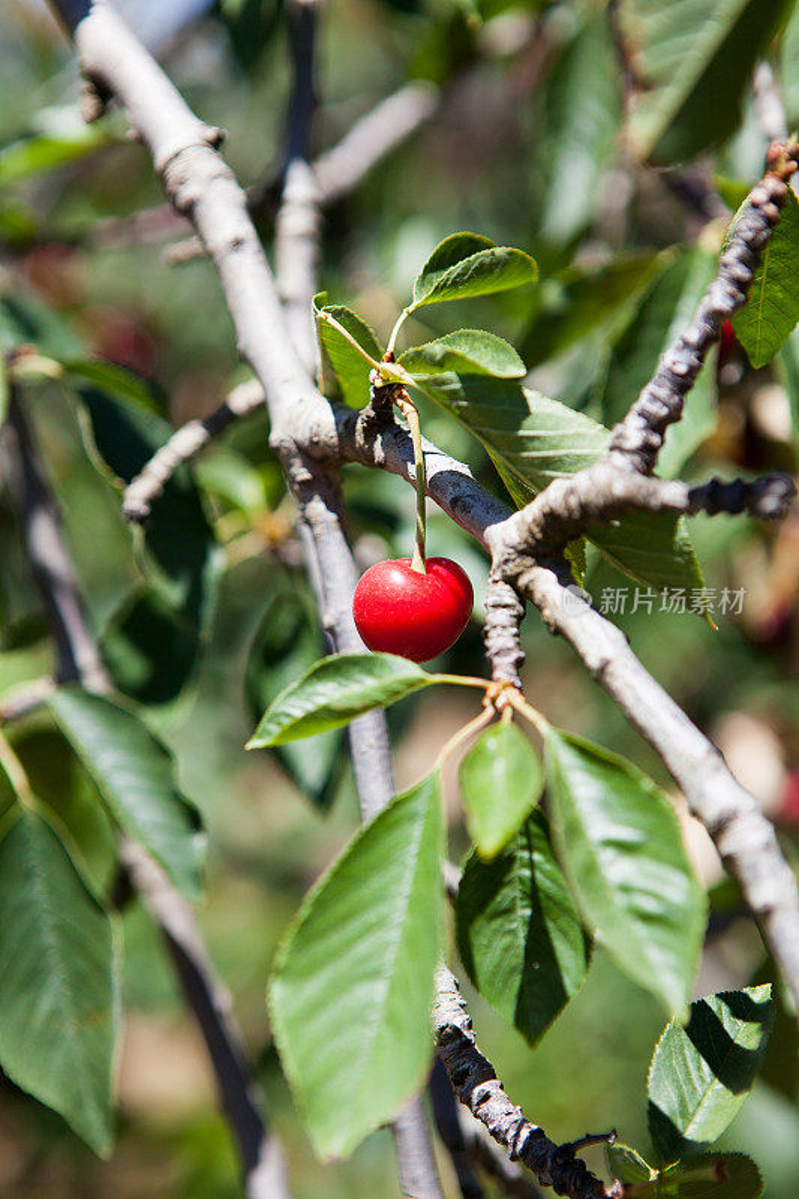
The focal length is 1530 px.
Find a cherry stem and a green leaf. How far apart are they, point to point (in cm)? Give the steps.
Cherry stem: at (420, 484), depth ≈ 26.8 cm
Green leaf: at (363, 976), depth ≈ 23.9 cm
Offset in the image plane ≈ 7.9 cm
Depth offset = 26.8 - 23.9 = 2.9 cm
Total distance = sqrt(offset in the image plane^2 + depth offset^2) = sqrt(7.9^2 + 2.9^2) = 8.4 cm
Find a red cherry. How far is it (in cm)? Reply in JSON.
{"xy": [412, 607], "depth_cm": 27.9}
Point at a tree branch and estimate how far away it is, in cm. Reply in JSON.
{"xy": [703, 325], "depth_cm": 24.7}
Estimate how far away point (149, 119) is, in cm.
35.4
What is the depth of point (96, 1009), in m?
0.350
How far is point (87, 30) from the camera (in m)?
0.368
